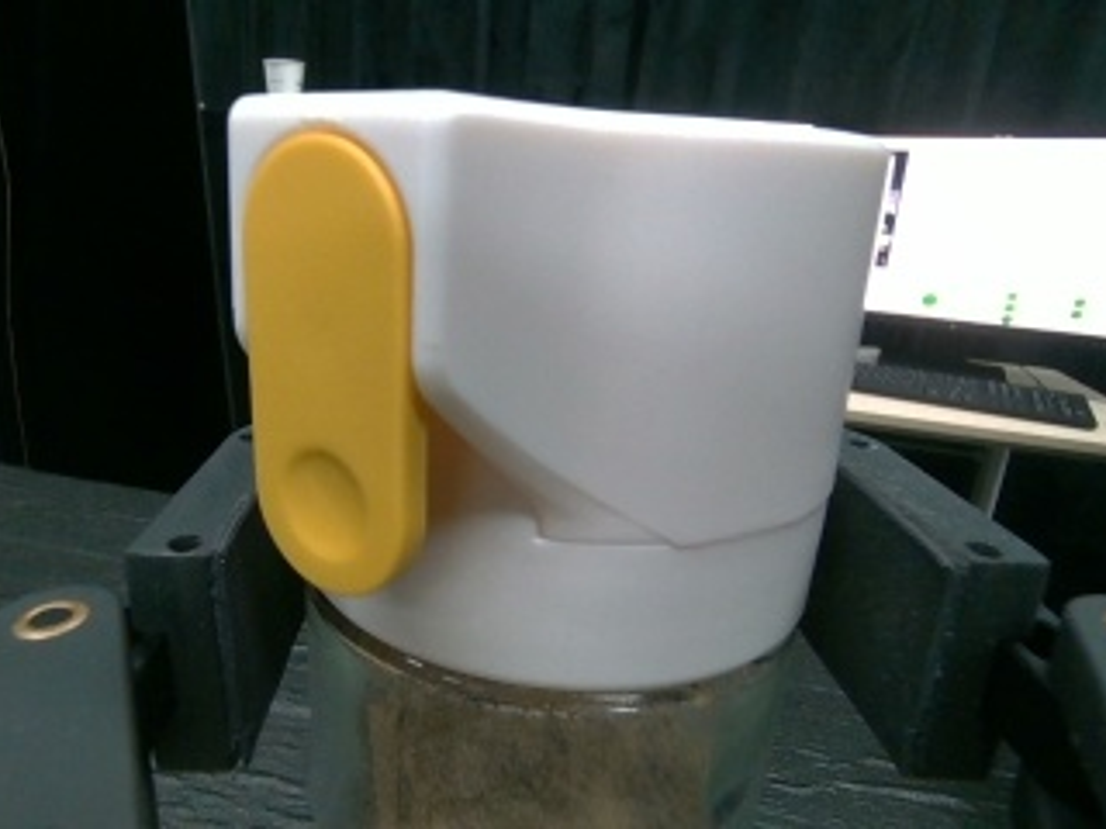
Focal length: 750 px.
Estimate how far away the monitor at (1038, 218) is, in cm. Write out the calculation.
Real size ≈ 36.3 cm
Opposite edges: (1028, 331), (1046, 138)
Size in pixels = √((1046 − 1028)² + (331 − 138)²) = 194 px
Depth = focal length × real size ÷ size in pixels = 750 × 36.3 ÷ 194 = 140.3 cm
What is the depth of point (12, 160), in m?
1.19
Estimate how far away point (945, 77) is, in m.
1.71
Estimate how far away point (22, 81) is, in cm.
117.7
